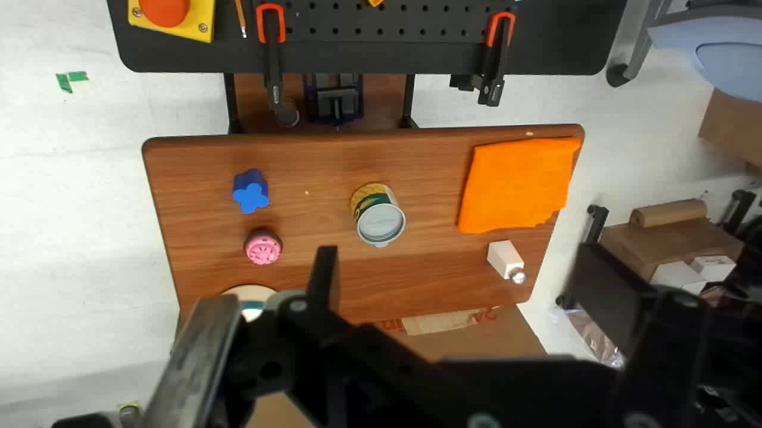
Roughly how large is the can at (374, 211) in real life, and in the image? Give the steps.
Actual span ≈ 8.8 cm
Edges: (361, 186), (390, 241)
Span in pixels = sqrt((390 - 361)^2 + (241 - 186)^2) = 62 px
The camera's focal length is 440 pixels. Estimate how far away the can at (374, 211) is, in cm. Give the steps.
Distance from the camera = focal length * actual span / span in pixels = 440 * 8.8 / 62 = 62.5 cm
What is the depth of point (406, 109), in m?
1.267
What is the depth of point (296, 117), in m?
1.152
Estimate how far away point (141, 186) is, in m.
1.257
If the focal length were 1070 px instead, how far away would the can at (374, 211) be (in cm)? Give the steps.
Distance from the camera = focal length * actual span / span in pixels = 1070 * 8.8 / 62 = 151.9 cm
